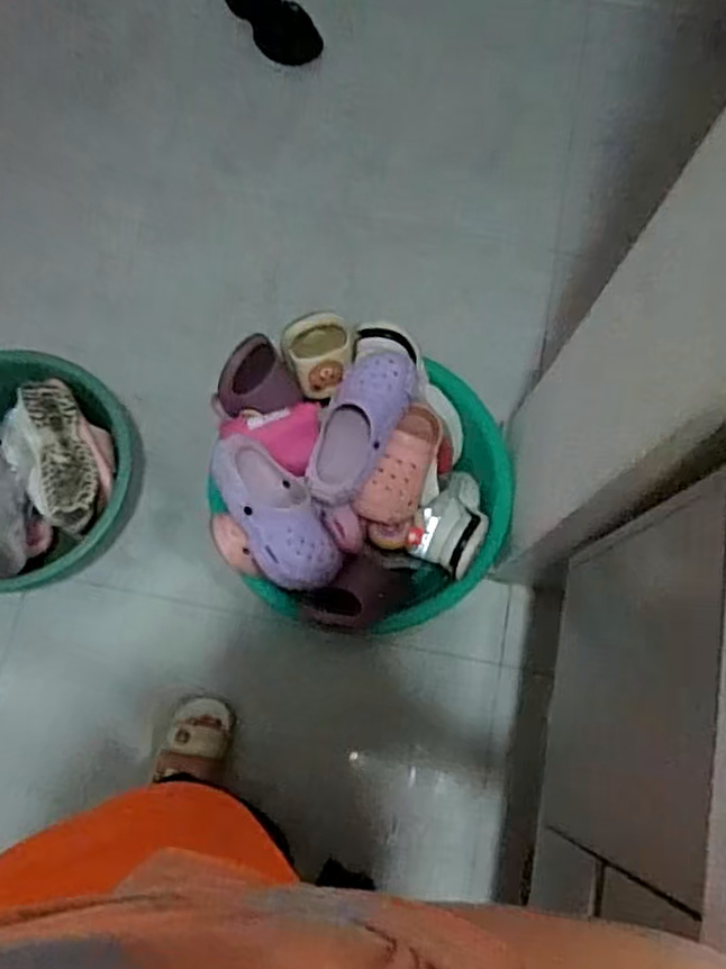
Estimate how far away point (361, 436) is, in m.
1.079
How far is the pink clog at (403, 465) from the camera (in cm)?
117.9
